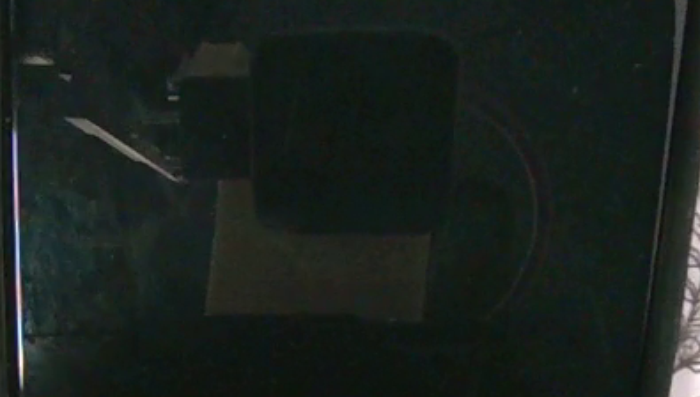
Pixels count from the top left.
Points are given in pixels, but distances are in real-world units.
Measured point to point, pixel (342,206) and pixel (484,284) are 20 millimetres apart.
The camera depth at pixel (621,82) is 94 millimetres.
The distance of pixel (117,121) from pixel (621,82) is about 59 millimetres.
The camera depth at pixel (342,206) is 91 millimetres.
